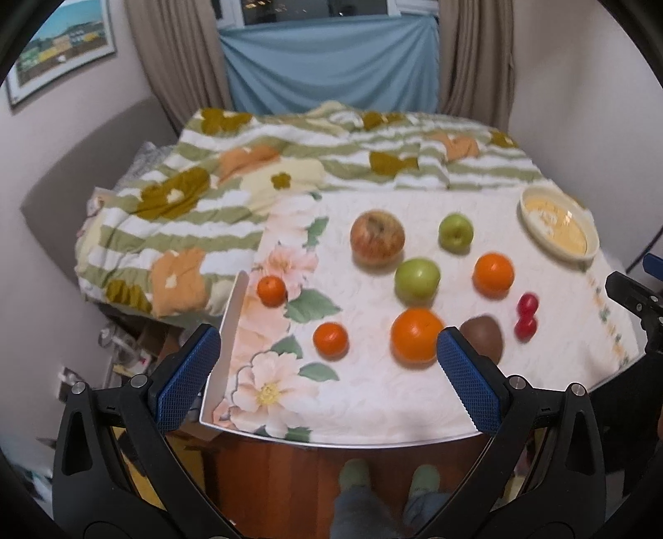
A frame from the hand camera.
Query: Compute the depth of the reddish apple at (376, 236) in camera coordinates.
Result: about 0.301 m
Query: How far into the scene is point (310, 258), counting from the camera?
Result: about 0.362 m
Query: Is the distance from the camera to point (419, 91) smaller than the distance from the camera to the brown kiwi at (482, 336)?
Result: nope
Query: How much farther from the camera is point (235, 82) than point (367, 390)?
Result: about 1.030 m
